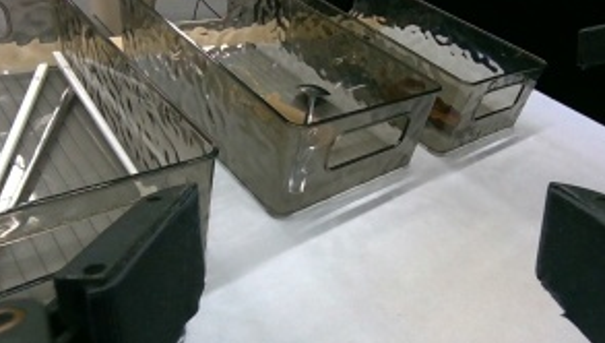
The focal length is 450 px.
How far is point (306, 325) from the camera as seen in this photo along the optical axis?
247 millimetres

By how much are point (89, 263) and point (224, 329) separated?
0.622 ft

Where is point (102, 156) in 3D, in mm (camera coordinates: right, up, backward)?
(-141, 11, -328)

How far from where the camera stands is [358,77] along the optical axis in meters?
0.415

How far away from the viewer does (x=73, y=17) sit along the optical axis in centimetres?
35.2

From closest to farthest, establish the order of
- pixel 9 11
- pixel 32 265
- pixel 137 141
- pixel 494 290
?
pixel 32 265 → pixel 494 290 → pixel 137 141 → pixel 9 11

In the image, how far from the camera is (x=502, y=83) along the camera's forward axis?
40.2 centimetres

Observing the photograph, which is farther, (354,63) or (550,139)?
(550,139)

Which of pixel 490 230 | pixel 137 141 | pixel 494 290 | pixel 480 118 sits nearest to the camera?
pixel 494 290

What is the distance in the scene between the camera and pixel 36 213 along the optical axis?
185 mm

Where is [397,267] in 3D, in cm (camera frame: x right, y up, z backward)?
(6.3, -6.4, -29.2)

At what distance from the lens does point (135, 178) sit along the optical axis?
206 millimetres

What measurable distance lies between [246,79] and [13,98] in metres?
0.196

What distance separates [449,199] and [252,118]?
0.176 meters

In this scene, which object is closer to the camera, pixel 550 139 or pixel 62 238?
pixel 62 238

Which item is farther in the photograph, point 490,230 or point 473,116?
point 473,116

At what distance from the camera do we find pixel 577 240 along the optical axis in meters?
0.081

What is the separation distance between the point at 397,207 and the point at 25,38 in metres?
0.334

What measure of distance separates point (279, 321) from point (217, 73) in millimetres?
168

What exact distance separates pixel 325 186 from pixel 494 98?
206 mm

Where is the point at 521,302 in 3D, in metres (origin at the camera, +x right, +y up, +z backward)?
(0.145, -0.087, -0.284)

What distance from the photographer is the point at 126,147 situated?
33.3cm

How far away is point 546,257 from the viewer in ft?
0.299
